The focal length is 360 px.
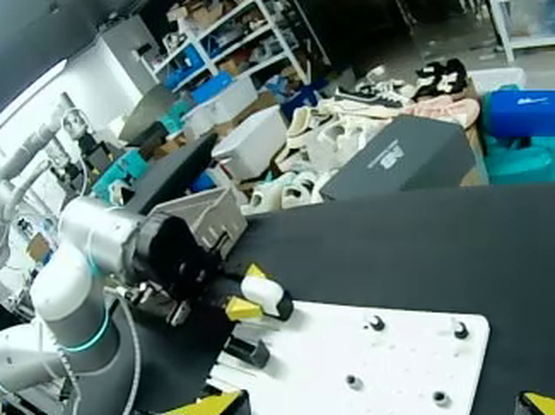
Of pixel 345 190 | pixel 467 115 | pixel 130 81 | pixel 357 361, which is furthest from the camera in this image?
pixel 130 81

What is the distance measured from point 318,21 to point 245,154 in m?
2.636

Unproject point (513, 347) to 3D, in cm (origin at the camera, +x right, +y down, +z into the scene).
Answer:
(17.7, 10.6, 21.7)

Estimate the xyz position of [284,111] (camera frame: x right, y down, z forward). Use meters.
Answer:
(0.031, -0.919, 3.412)

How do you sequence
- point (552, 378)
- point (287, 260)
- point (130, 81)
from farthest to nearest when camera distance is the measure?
point (130, 81)
point (287, 260)
point (552, 378)

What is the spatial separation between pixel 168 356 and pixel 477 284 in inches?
17.47

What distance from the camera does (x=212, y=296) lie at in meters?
0.408

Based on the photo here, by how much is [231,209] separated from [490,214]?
16.67 inches

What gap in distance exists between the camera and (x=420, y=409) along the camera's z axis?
0.732ft

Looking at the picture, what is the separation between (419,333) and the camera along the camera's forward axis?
0.901 feet

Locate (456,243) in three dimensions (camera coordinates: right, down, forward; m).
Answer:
(0.183, 0.034, 0.335)

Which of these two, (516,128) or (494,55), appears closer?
(516,128)

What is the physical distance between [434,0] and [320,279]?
4304 mm

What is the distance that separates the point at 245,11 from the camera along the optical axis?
347.6 cm

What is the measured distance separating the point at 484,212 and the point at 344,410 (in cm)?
25.4

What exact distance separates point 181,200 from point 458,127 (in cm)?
63.7

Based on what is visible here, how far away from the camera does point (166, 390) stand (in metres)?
0.445

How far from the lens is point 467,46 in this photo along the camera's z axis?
3085mm

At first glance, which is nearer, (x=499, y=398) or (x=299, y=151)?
(x=499, y=398)

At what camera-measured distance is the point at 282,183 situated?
1.119m

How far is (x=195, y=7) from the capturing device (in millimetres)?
3691

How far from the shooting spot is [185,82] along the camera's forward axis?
452.5 centimetres

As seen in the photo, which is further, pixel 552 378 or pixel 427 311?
pixel 427 311
